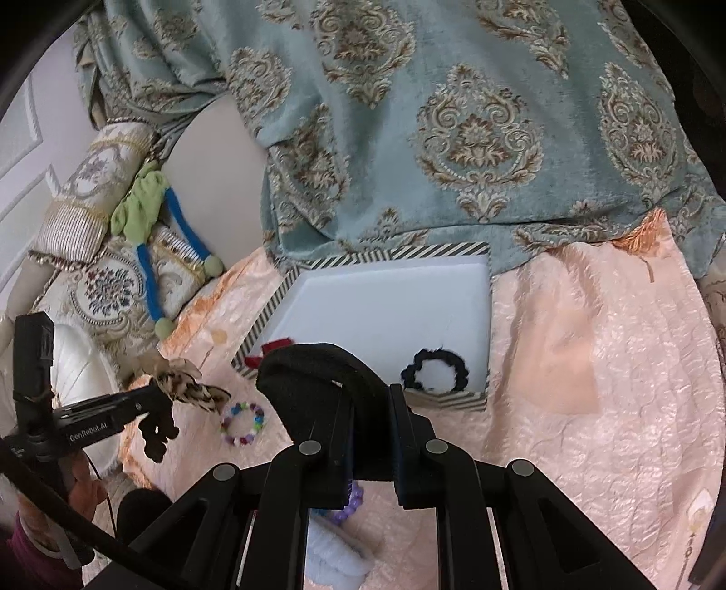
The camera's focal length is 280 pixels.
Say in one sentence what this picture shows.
Black gripper jaws hold a piece of dark fabric near a white tray with a striped rim on a pink cover, with hair accessories and beads lying around.
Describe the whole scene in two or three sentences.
A white tray with a diagonally striped rim sits on a shiny pink cover, holding a black scrunchie and something red, while a gripper in front grasps dark fabric. Around it are colorful beads, a pale blue fluffy item and a second gripper at the left holding a patterned scrunchie-like cloth. Behind are a blue-green cloth with ornate medallions, patterned cushions and a green-and-blue soft item.
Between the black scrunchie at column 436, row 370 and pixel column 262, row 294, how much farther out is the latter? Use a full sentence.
Measured from the camera, pixel column 262, row 294 sits behind the black scrunchie at column 436, row 370 by 0.267 m.
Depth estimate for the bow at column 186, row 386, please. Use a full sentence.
The estimated depth of the bow at column 186, row 386 from the camera is 0.184 m.
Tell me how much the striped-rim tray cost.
I can't tell the tray's price from the photo.
